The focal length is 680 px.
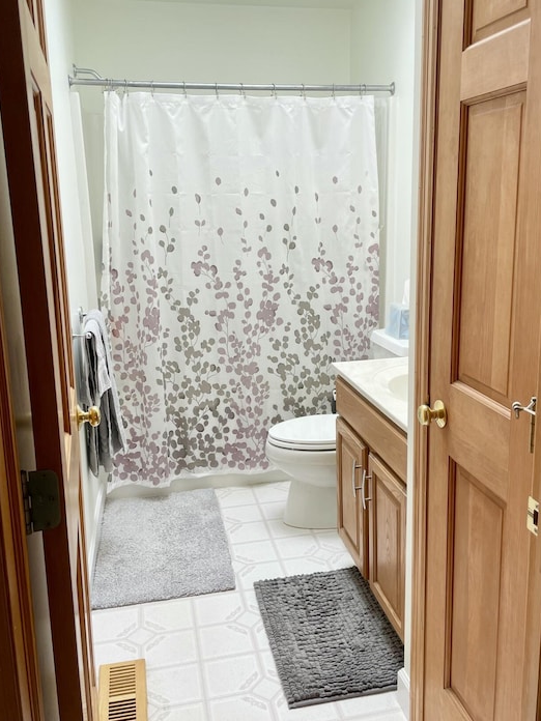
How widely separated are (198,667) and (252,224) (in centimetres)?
192

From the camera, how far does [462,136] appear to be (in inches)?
55.3

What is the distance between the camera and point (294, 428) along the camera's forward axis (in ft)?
10.1

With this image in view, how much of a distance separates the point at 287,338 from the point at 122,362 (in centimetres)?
81

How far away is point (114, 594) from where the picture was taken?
2622mm

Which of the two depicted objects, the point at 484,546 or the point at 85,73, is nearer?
the point at 484,546

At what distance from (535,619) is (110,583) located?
194cm

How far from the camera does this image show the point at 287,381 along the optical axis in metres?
3.44

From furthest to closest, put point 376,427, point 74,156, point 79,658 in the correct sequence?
1. point 74,156
2. point 376,427
3. point 79,658

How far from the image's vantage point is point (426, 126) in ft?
5.11

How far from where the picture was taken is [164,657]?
228cm

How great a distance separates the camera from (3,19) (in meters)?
0.84

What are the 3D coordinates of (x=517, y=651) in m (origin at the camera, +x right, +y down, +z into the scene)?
(0.48, 0.56, 1.33)

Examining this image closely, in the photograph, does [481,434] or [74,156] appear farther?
[74,156]

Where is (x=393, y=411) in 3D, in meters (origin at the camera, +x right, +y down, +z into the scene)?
(0.37, 0.15, 2.03)

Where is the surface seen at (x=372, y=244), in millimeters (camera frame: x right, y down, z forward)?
(507, -574, 3330)

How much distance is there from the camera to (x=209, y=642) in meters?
2.35

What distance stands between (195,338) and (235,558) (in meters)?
1.05

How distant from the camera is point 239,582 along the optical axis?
2682 millimetres

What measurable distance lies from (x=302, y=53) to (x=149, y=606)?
2.77 m

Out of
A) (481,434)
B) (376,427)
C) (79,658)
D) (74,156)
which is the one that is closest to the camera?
(79,658)

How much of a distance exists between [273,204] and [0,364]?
2.50m

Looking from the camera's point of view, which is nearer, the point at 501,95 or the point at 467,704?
the point at 501,95
